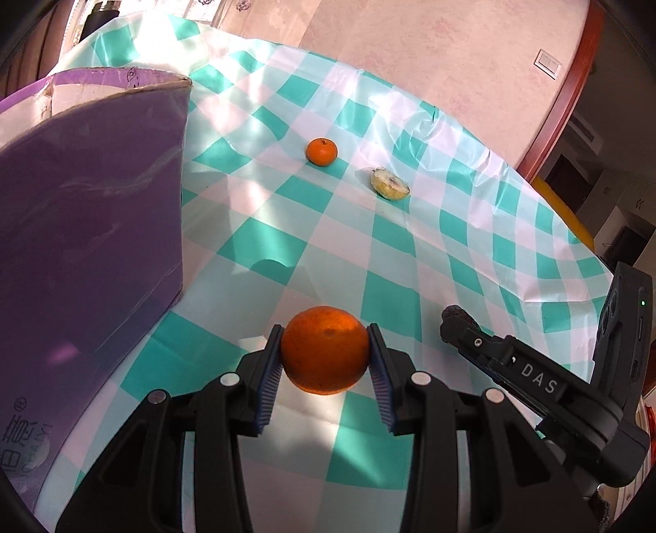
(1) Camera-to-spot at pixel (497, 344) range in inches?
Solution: 4.3 in.
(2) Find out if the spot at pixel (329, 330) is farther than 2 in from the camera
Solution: yes
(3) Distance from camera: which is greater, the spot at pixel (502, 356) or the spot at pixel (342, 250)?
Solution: The spot at pixel (342, 250) is more distant.
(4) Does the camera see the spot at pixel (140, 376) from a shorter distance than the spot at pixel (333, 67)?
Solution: yes
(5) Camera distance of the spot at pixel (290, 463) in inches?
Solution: That's 3.8 in.
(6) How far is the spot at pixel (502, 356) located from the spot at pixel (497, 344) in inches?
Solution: roughly 0.5 in
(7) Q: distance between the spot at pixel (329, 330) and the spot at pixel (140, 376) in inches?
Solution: I get 4.0 in.
